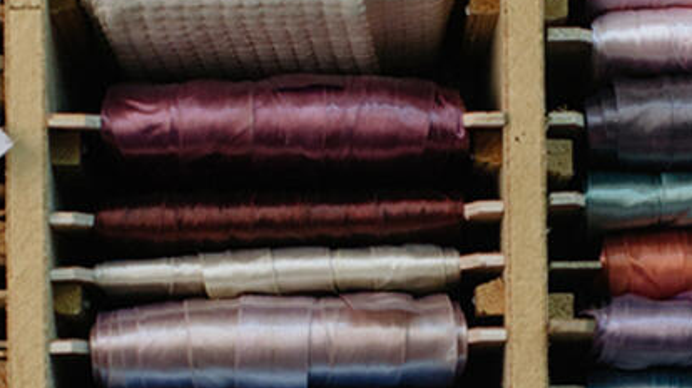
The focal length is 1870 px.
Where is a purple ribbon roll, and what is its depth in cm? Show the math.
Position in the image: (281, 345)
Opposite edges: (91, 350), (463, 336)
Apparent span = √((463 − 91)² + (350 − 336)²) = 372 px
True span ≈ 17.6 cm
Distance = focal length × true span / apparent span = 1870 × 17.6 / 372 = 88.5 cm
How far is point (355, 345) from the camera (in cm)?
88.0
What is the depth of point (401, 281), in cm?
89.4
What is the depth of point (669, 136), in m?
0.907
